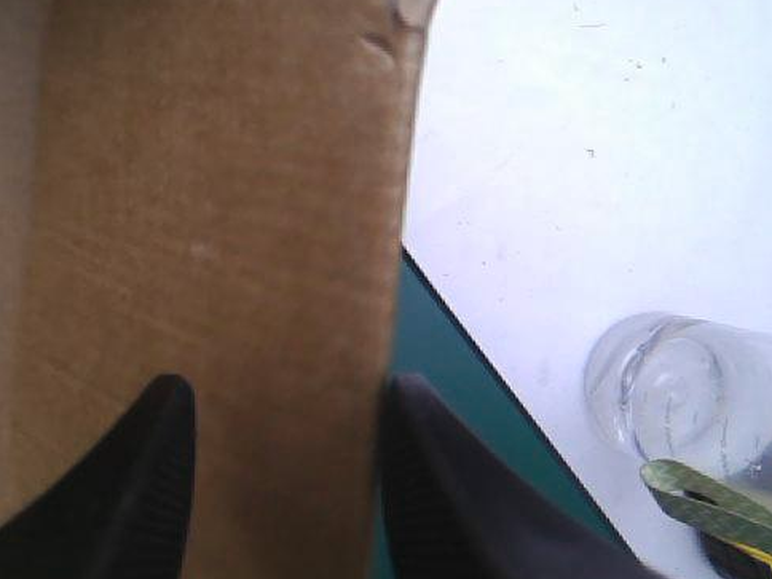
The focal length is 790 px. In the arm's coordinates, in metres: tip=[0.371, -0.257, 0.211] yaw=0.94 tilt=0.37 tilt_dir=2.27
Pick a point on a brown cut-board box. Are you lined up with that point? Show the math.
Brown cut-board box: pixel (179, 185)
Going straight down, the gripper lands at: (282, 425)
Offset right in the picture ≈ -0.018 m
Offset up in the picture ≈ 0.039 m
Picture right, in the arm's axes = (cos(yaw), sin(yaw)) = (cos(0.94), sin(0.94)) = (0.590, 0.808)
Picture up, in the arm's axes = (-sin(yaw), cos(yaw)) = (-0.808, 0.590)
Move = offset right × picture right + offset up × picture up = -0.018 × (0.590, 0.808) + 0.039 × (-0.808, 0.590) = (-0.042, 0.008) m
Goal = tip + move = (0.371, -0.257) + (-0.042, 0.008) = (0.329, -0.249) m
Length of the move = √((-0.042)² + 0.008²) = 0.043 m
Lined up (within 0.02 m)? 0.043 ≥ 0.02, so no
